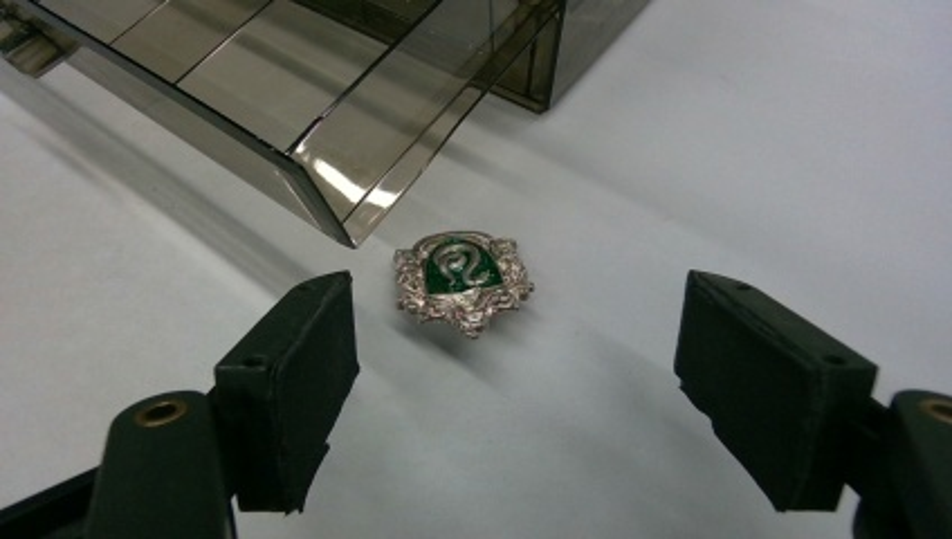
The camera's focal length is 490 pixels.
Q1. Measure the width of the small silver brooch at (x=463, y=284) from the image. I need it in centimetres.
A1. 3.1 centimetres

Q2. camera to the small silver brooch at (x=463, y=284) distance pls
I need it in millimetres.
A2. 119 millimetres

